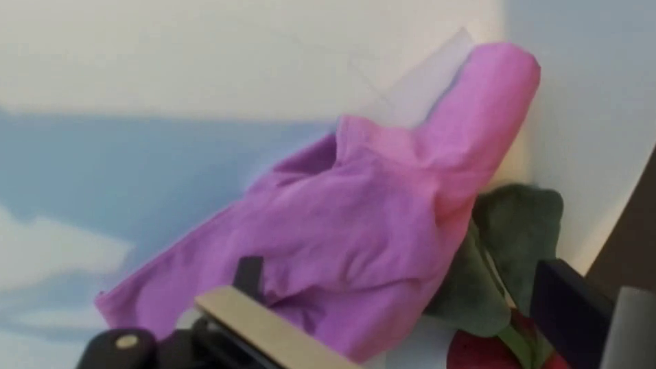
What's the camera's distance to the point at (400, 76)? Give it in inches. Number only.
10.7
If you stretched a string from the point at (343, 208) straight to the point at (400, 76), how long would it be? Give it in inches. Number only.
3.1
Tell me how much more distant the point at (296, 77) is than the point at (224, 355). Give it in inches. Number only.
6.0
